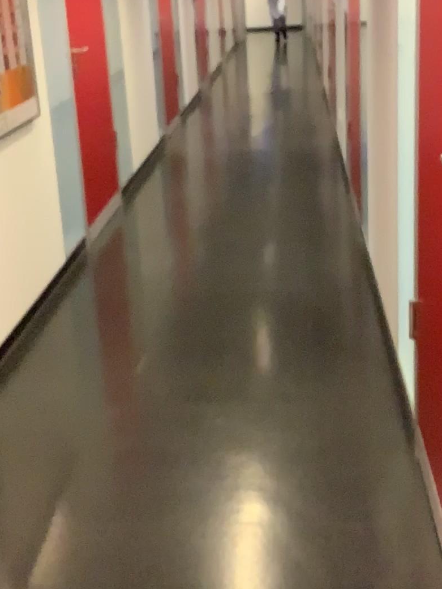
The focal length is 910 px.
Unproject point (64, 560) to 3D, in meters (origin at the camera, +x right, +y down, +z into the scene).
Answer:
(-0.40, 0.67, 2.37)

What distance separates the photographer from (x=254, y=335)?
3719 mm

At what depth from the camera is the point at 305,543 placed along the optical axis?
2381mm

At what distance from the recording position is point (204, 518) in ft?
8.25

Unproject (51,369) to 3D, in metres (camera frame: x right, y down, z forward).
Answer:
(-0.64, 0.28, 3.49)

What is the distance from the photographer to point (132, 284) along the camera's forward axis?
438 centimetres

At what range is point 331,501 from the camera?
8.40 ft

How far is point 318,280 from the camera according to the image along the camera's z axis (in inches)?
169

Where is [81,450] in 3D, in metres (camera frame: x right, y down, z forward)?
(-0.44, 0.49, 2.91)

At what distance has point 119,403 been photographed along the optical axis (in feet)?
10.5

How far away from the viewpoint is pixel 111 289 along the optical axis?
171 inches

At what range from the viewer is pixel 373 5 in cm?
360
